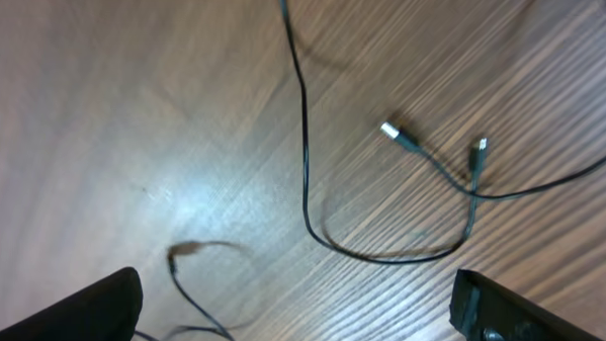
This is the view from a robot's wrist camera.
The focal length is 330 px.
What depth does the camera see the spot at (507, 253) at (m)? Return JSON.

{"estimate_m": 0.248}

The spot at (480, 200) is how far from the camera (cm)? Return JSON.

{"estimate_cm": 24.0}

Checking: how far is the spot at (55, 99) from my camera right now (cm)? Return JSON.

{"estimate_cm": 31.0}

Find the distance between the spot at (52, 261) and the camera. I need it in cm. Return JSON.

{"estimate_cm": 39.6}

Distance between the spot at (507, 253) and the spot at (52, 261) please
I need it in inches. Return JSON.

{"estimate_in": 19.2}

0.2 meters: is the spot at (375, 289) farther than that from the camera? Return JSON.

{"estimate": true}

